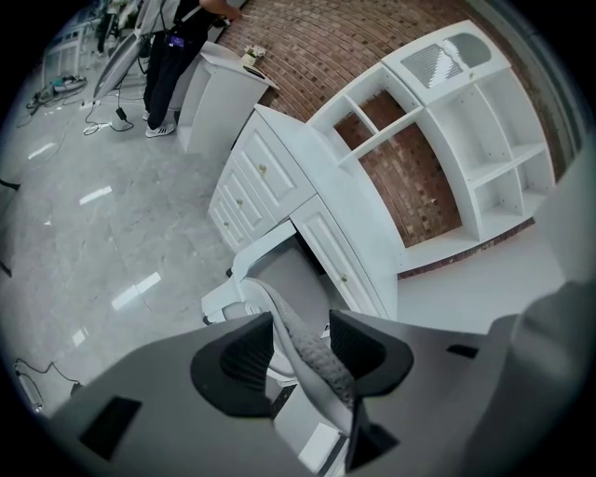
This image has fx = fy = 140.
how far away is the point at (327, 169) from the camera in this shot 52.8 cm
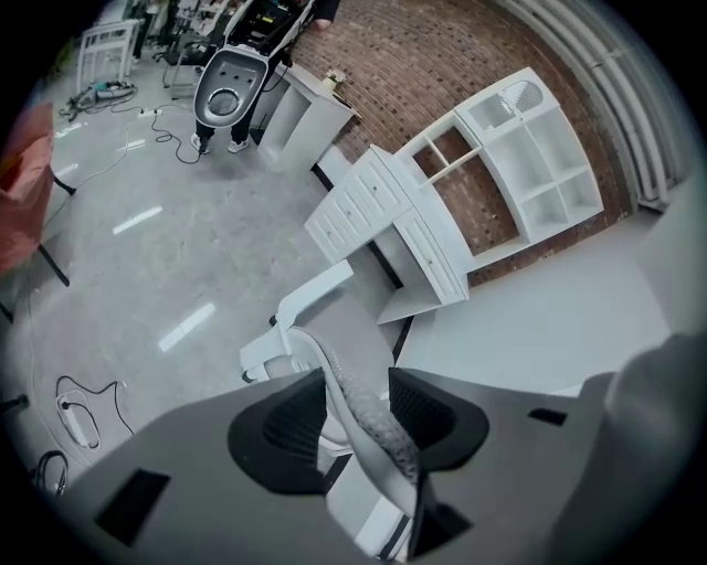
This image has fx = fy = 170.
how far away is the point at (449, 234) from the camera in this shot 112.5 cm
